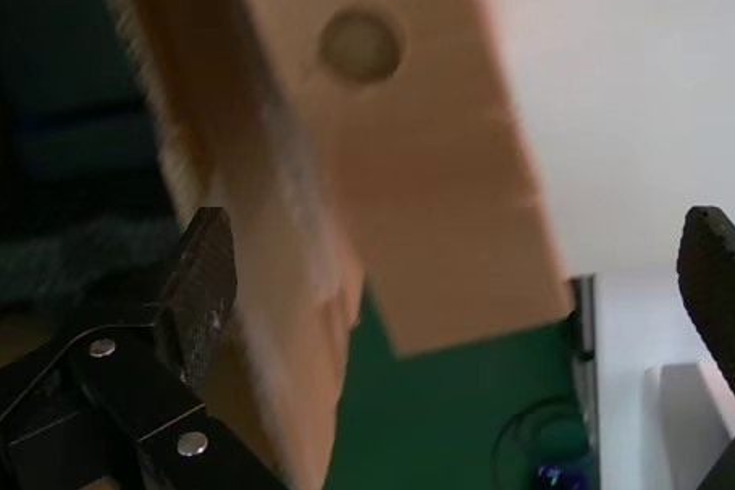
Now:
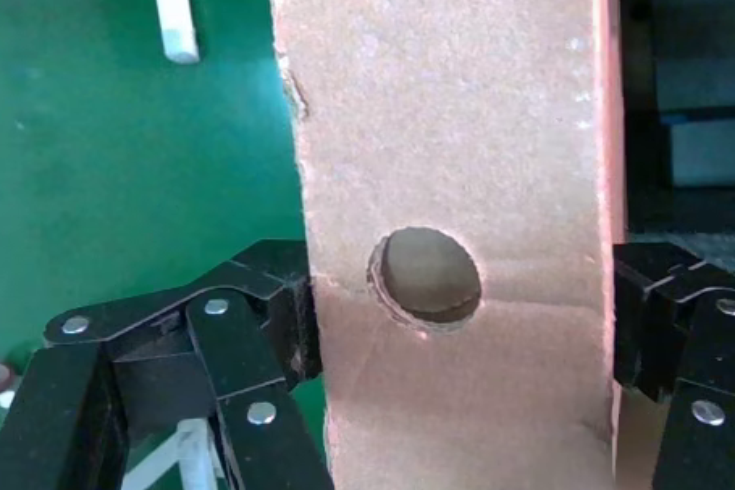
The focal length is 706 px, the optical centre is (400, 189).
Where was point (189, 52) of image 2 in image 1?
out of view
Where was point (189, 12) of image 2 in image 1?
out of view
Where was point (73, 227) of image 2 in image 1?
out of view
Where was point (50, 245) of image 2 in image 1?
out of view
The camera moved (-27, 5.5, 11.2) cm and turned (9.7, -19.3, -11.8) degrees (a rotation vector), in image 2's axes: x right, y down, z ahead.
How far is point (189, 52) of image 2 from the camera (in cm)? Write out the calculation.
In image 1: out of view, so can't triangulate
Estimated depth ~ 131.3 cm
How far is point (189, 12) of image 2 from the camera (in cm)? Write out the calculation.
In image 1: out of view, so can't triangulate
Estimated depth ~ 130.2 cm
